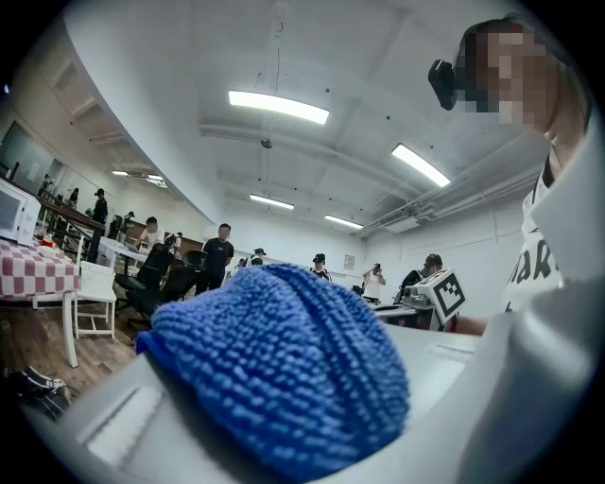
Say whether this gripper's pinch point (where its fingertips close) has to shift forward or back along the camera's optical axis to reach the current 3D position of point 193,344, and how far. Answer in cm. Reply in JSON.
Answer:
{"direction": "back", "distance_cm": 6.2}

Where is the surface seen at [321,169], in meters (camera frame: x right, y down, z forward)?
(0.564, -1.605, 3.104)

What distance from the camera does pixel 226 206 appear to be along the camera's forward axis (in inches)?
189.07

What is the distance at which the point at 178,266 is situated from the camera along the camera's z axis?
3.394 feet

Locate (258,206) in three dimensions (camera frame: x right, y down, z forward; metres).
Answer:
(-1.412, -1.151, 4.972)

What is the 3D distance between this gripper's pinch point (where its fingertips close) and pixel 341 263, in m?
5.531

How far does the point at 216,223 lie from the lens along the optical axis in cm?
449.7

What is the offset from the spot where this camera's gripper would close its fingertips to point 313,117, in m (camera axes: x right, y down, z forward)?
(0.174, -1.452, 1.240)

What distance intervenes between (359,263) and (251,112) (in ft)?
19.048

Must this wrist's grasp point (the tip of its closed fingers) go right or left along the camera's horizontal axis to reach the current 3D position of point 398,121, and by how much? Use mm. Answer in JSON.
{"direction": "right", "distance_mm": 1688}

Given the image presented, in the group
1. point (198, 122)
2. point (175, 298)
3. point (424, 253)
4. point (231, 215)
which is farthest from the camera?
point (231, 215)

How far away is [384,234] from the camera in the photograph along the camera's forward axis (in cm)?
470.6

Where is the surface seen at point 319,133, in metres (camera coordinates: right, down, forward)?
(0.421, -1.974, 2.310)

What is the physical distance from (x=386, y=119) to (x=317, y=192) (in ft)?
8.127

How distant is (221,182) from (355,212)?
4.331m

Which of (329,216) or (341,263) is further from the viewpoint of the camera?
(341,263)

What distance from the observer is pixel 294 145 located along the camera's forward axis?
2.524 meters

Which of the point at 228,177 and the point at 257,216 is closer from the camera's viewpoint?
the point at 228,177

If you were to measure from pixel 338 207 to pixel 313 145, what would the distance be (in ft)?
7.727

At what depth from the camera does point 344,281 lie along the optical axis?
5159mm

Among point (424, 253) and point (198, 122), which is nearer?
point (198, 122)

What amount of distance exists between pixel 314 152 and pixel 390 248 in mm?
3827

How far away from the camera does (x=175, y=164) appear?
76.74 inches

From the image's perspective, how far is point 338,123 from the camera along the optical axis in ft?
6.694

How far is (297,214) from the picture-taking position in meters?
5.031

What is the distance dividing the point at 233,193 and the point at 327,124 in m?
3.707

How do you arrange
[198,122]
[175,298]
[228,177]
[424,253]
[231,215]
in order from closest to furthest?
[175,298] < [198,122] < [424,253] < [228,177] < [231,215]
